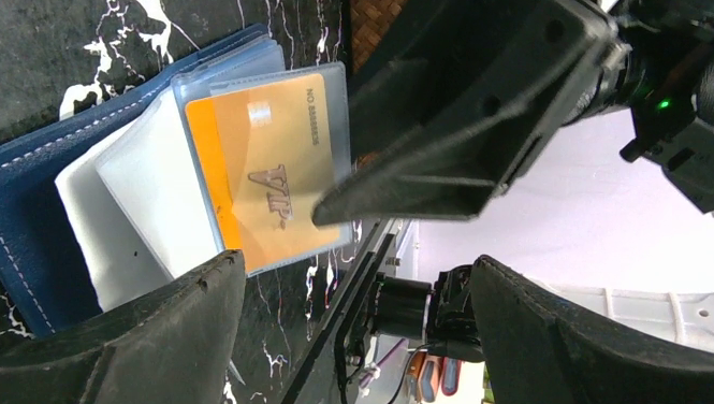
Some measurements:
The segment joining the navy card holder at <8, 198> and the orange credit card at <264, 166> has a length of 93 millimetres.
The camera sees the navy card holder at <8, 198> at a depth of 113 millimetres.
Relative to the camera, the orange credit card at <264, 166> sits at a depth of 192 millimetres.
